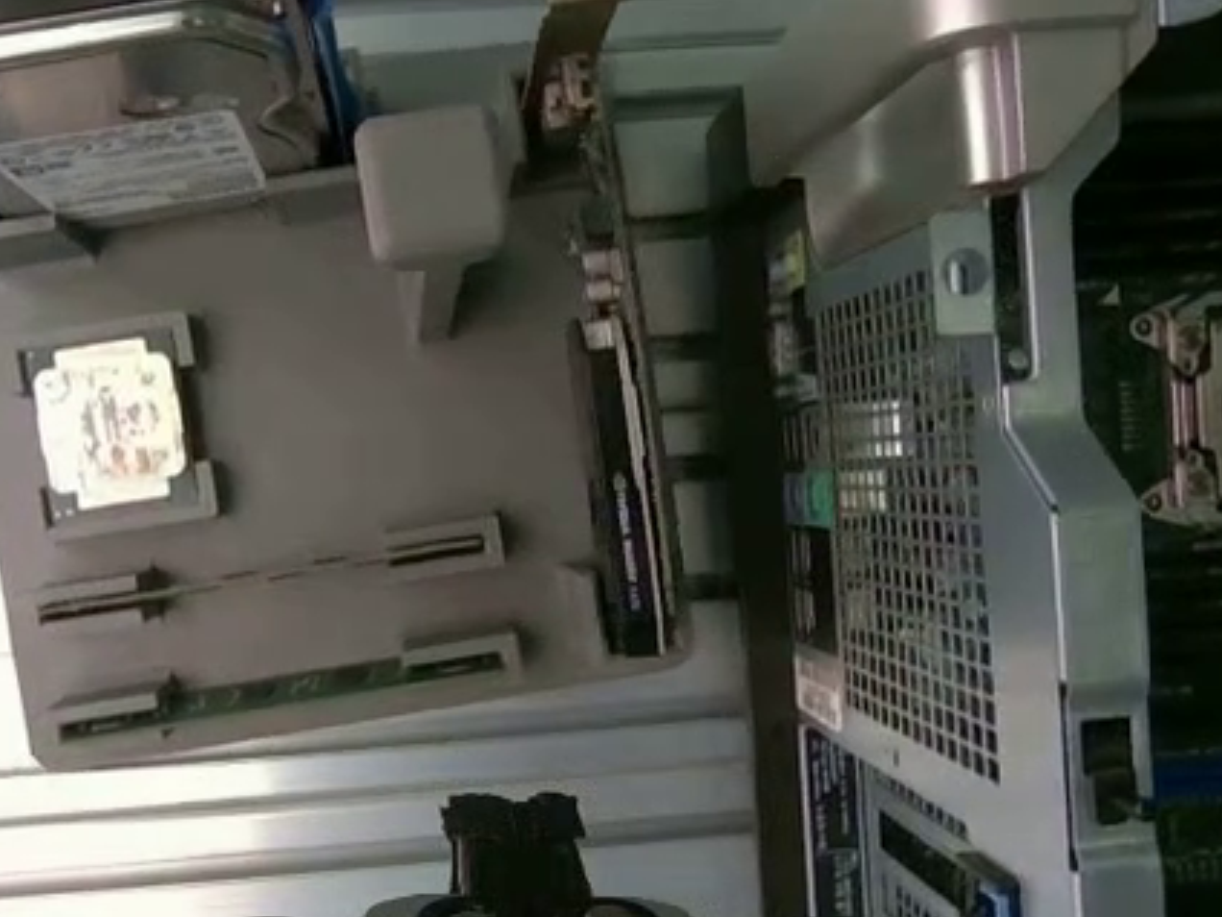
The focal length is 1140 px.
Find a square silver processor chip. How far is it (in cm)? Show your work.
Pixel: (108, 408)
Endpoints: (98, 345), (121, 502)
Span in the image = sqrt((121 - 98)**2 + (502 - 345)**2) = 159 px
True span ~ 4.9 cm
Depth = focal length * true span / span in the image = 1140 * 4.9 / 159 = 35.1 cm
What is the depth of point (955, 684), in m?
0.251
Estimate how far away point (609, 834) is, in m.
0.375
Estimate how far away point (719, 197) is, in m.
0.351
